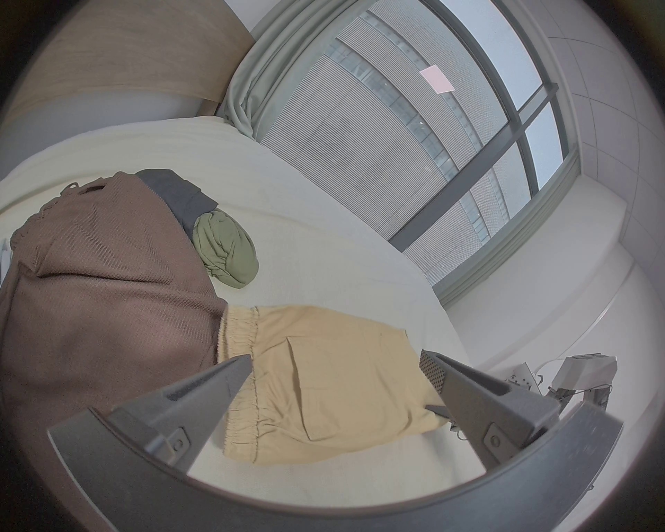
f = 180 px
**Figure out the depth difference between the spot at pixel (415,402) and the closer spot at pixel (197,285)
In centimetres, please. Format: JSON**
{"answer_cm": 10.0}

**the spot at pixel (433,408) vs the spot at pixel (373,214), which is further away
Format: JSON**
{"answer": "spot at pixel (373,214)"}

**Now find how far the spot at pixel (415,402) is from the spot at pixel (441,128). In centimetres, please. Format: JSON**
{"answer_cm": 156.4}

**depth from camera for the spot at pixel (441,128)
In centimetres, please. Format: JSON**
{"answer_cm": 96.6}

**Estimate how far from the lens the spot at pixel (434,169) is. In centimetres, please. Format: JSON**
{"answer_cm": 116.8}

